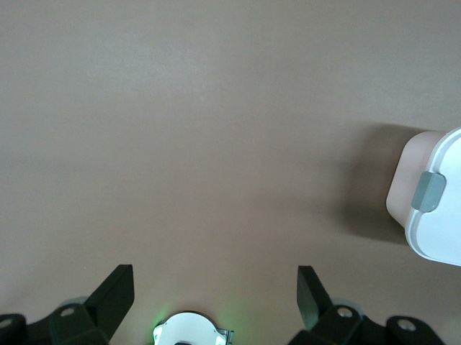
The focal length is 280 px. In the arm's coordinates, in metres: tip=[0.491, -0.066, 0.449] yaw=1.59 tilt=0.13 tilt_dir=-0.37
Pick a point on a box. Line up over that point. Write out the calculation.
Box: pixel (433, 202)
Where the gripper would land: (237, 164)
Error right in the image ~ 0.297 m
Error up in the image ~ -0.037 m
Image right, in the arm's axes = (cos(yaw), sin(yaw)) = (cos(1.59), sin(1.59)) = (-0.019, 1.000)
Image up, in the arm's axes = (-sin(yaw), cos(yaw)) = (-1.000, -0.019)
Move = error right * image right + error up * image up = 0.297 * (-0.019, 1.000) + (-0.037) * (-1.000, -0.019) = (0.031, 0.298) m
Goal = tip + move = (0.491, -0.066) + (0.031, 0.298) = (0.522, 0.232) m
Distance to move = sqrt(0.031**2 + 0.298**2) = 0.300 m
Already lined up (within 0.02 m)? 0.300 >= 0.02, so no
